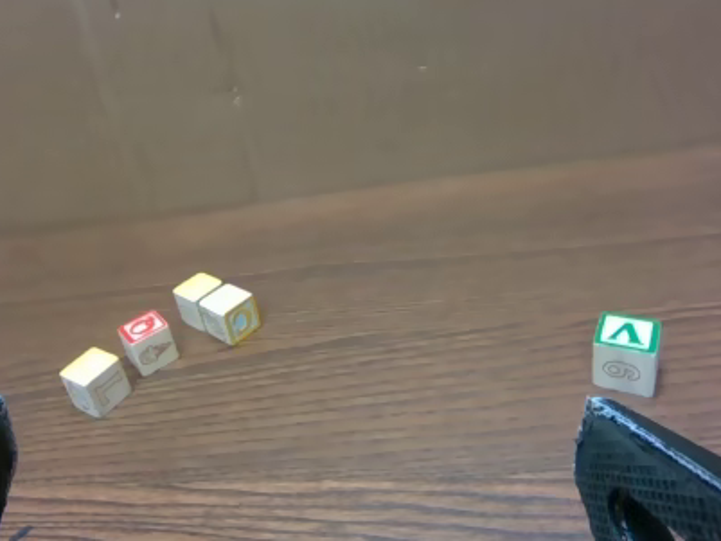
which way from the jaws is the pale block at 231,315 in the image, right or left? left
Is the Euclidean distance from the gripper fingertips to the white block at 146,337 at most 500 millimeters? yes
